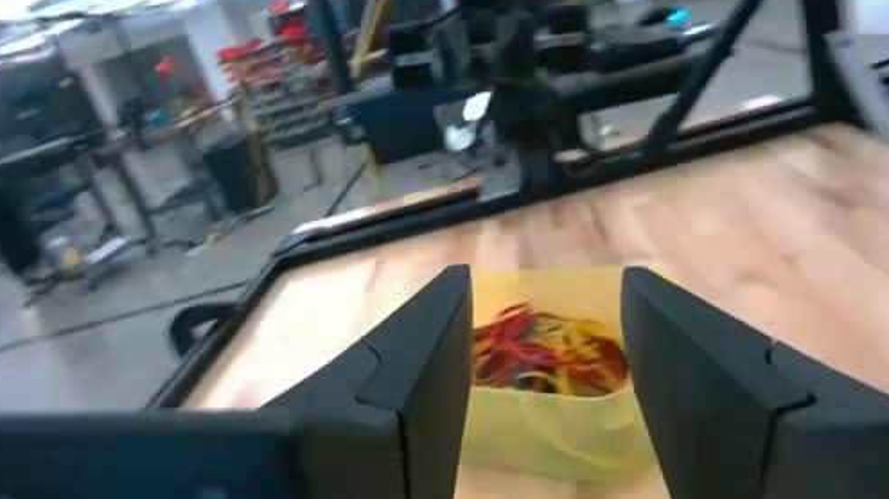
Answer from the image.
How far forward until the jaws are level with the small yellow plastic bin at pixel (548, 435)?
Roughly 5.8 inches.
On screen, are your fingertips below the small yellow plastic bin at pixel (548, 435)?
No.
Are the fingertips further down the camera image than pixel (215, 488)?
No.
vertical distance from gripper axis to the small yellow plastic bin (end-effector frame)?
6.7 inches down.
